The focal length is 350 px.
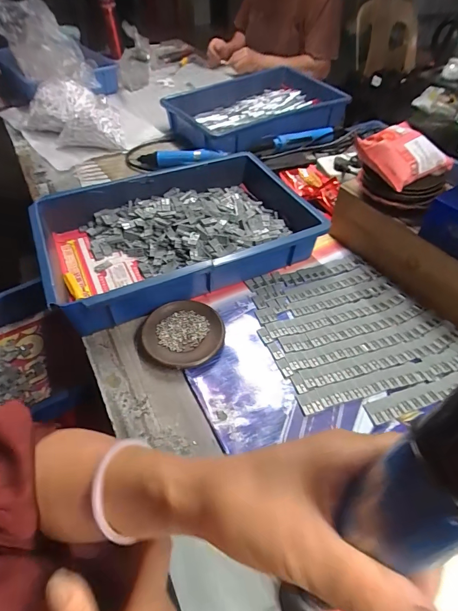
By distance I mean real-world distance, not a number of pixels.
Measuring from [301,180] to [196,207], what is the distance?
24.4 centimetres

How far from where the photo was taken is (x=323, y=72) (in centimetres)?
126.5

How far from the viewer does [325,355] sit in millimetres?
484

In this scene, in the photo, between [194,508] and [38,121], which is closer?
[194,508]

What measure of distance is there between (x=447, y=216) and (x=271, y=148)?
1.690 feet

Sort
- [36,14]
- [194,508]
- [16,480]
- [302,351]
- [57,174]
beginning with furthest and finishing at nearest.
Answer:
1. [36,14]
2. [57,174]
3. [302,351]
4. [16,480]
5. [194,508]

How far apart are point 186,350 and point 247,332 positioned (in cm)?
9.5

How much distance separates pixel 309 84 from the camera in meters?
1.034

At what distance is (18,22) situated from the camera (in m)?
1.181

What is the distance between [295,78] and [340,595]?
1233 millimetres

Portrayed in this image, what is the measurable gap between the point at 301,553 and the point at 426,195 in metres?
0.520

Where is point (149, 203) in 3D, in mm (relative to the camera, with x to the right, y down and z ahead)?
(-153, -196, 667)

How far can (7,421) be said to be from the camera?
26.2 centimetres

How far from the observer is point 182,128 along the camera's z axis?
3.096 feet

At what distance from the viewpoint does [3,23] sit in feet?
4.037

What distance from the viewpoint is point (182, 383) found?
0.457m

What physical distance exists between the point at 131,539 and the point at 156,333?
11.21 inches

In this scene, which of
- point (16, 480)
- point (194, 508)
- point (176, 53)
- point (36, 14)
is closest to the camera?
point (194, 508)

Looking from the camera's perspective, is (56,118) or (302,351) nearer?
(302,351)

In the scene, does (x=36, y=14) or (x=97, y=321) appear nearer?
(x=97, y=321)

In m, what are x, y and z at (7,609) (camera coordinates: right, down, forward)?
(-0.129, 0.178, 0.204)

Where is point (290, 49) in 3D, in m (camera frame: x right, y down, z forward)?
(0.238, -0.991, 1.347)

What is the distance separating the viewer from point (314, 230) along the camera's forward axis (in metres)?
0.554
